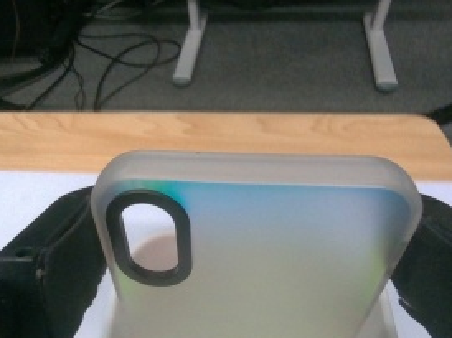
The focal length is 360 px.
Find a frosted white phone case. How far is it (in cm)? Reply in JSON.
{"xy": [243, 317], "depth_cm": 9.1}
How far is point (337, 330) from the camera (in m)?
0.091
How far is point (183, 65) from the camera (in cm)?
139.2
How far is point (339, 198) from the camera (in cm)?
6.9
